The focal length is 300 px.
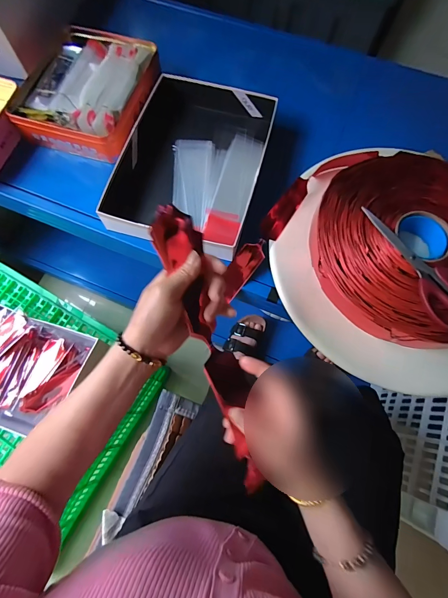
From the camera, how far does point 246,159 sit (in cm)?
53.8

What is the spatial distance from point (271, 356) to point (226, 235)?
544 mm

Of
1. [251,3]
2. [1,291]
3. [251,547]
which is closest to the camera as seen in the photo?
[251,547]

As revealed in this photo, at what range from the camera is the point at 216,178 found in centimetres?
52.5

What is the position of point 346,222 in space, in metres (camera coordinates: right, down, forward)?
(0.178, -0.111, 0.443)

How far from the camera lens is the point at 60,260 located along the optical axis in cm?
115.1

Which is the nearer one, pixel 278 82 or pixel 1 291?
pixel 278 82

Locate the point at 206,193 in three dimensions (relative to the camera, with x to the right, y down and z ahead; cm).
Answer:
(-2.9, -17.8, 51.6)

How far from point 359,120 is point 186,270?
0.527m

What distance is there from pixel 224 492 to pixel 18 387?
437 millimetres

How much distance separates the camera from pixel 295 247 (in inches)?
18.46

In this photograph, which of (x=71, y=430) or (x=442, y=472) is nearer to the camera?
(x=71, y=430)

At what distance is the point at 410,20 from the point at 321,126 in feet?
3.357

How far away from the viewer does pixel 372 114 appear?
2.014 ft

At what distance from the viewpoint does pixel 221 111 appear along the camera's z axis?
55.8 centimetres

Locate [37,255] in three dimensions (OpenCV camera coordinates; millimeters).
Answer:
(-671, -155, 1099)

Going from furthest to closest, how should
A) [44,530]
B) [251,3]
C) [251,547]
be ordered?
[251,3] > [251,547] > [44,530]

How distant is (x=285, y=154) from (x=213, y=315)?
0.399m

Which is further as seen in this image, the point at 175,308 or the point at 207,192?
the point at 207,192

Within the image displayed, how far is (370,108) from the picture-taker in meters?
0.620

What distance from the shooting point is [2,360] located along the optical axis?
0.585m

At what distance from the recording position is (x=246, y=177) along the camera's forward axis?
0.527 meters

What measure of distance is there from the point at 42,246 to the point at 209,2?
1.051 metres
